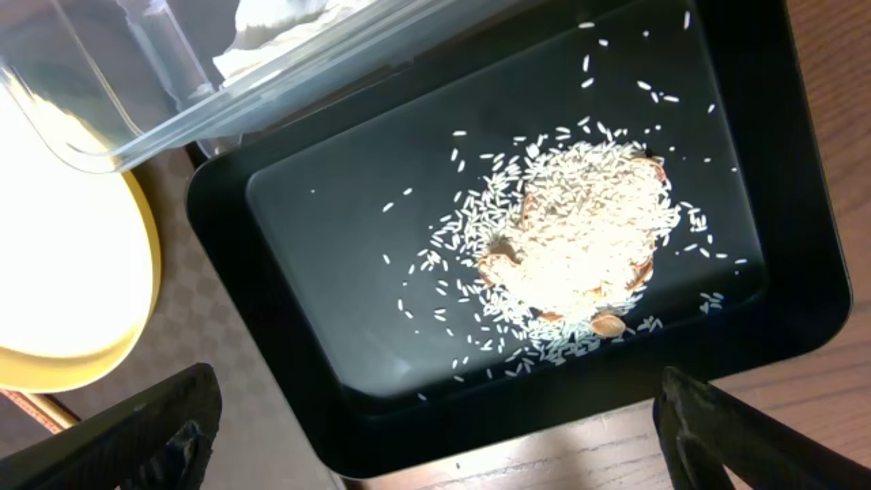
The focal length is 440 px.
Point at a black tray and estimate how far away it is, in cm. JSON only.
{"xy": [294, 240], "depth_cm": 25.3}
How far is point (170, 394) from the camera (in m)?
0.079
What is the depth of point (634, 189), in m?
0.224
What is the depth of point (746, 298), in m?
0.237
